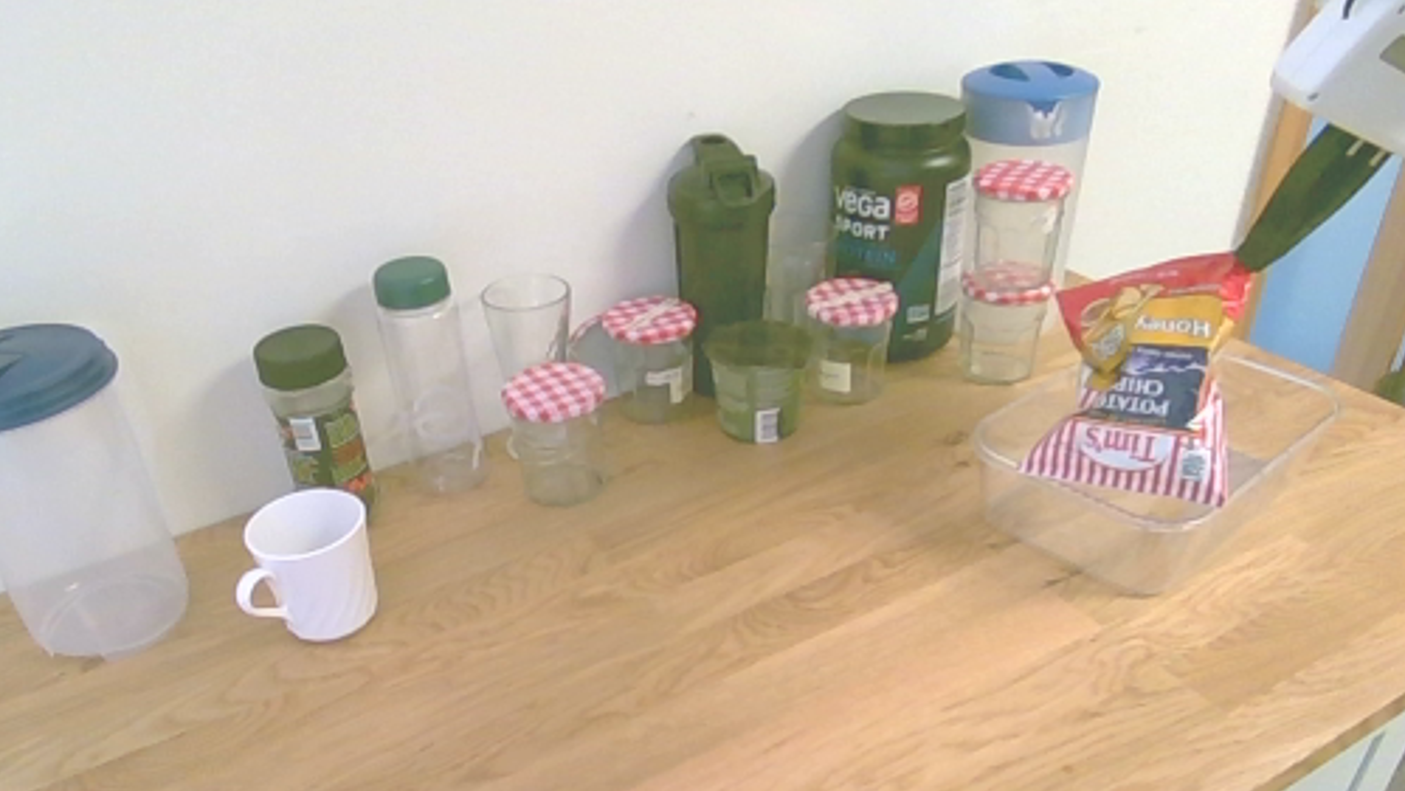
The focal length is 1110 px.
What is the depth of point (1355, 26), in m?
0.613
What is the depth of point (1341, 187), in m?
0.711
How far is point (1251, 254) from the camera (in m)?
0.750
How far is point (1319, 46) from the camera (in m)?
0.627
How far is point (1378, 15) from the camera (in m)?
0.607
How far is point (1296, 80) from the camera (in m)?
0.637
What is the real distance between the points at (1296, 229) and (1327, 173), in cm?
4.1
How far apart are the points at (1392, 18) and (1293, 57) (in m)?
0.048
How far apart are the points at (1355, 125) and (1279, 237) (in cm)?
8.2
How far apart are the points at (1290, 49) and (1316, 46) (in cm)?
1.5
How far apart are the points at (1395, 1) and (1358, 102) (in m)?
0.060
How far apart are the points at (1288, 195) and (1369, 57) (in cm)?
10.7
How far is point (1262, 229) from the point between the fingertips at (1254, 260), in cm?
2.3
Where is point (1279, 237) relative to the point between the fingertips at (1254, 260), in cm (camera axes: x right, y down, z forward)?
0.2, -0.8, -2.6
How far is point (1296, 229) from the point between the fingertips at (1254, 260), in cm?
3.3
